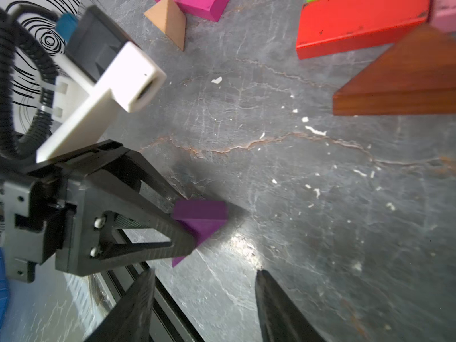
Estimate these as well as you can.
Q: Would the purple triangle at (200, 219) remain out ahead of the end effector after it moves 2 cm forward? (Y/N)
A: Y
